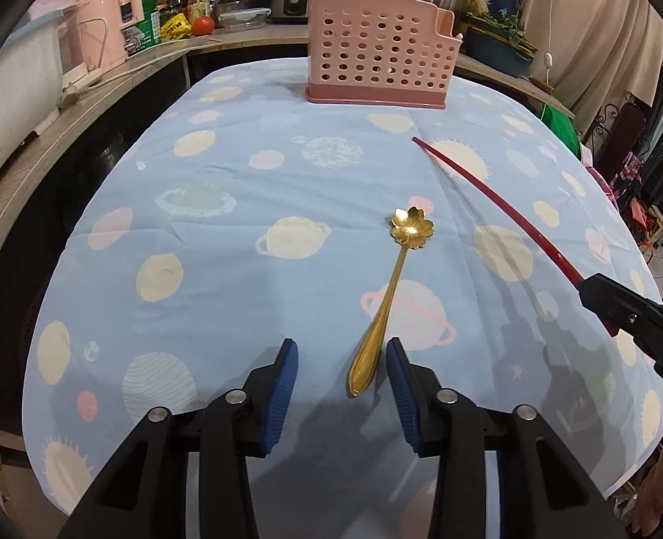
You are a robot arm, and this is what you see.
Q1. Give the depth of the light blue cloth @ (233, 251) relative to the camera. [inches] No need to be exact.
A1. The light blue cloth @ (233, 251) sits about 6 inches away.

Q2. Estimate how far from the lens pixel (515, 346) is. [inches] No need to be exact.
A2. It's 5 inches away.

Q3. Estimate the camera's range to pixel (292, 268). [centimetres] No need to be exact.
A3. About 15 centimetres.

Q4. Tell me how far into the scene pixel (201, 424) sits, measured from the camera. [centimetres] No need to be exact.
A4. That's 7 centimetres.

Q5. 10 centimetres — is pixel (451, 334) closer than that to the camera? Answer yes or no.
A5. No.

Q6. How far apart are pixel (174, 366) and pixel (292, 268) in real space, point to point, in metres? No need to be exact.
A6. Somewhere around 0.09 metres.

